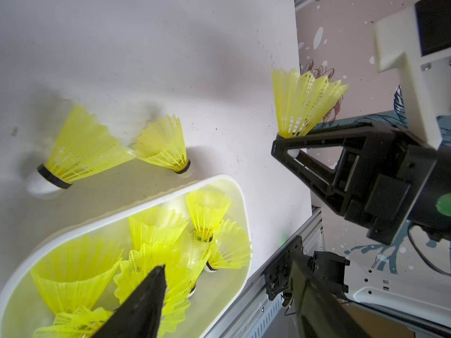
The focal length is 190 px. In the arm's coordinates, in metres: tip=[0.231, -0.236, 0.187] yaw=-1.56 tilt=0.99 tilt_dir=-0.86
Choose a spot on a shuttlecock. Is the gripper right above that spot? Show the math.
Shuttlecock: pixel (305, 95)
Where the gripper would land: (112, 226)
Offset right in the image ≈ 0.080 m
Offset up in the image ≈ 0.110 m
Image right, in the arm's axes = (cos(yaw), sin(yaw)) = (cos(-1.56), sin(-1.56)) = (0.011, -1.000)
Image up, in the arm's axes = (-sin(yaw), cos(yaw)) = (1.000, 0.011)
Move = offset right × image right + offset up × image up = 0.080 × (0.011, -1.000) + 0.110 × (1.000, 0.011) = (0.111, -0.079) m
New position = tip + move = (0.231, -0.236) + (0.111, -0.079) = (0.342, -0.315) m
Length of the move = √(0.111² + (-0.079)²) = 0.136 m
Lined up (within 0.02 m)? 0.136 ≥ 0.02, so no
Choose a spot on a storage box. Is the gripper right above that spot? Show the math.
Storage box: pixel (229, 280)
Where the gripper would land: (112, 226)
Offset right in the image ≈ 0.139 m
Offset up in the image ≈ -0.089 m
Image right, in the arm's axes = (cos(yaw), sin(yaw)) = (cos(-1.56), sin(-1.56)) = (0.011, -1.000)
Image up, in the arm's axes = (-sin(yaw), cos(yaw)) = (1.000, 0.011)
Move = offset right × image right + offset up × image up = 0.139 × (0.011, -1.000) + (-0.089) × (1.000, 0.011) = (-0.087, -0.140) m
New position = tip + move = (0.231, -0.236) + (-0.087, -0.140) = (0.144, -0.376) m
Length of the move = √((-0.087)² + (-0.140)²) = 0.165 m
Lined up (within 0.02 m)? 0.165 ≥ 0.02, so no
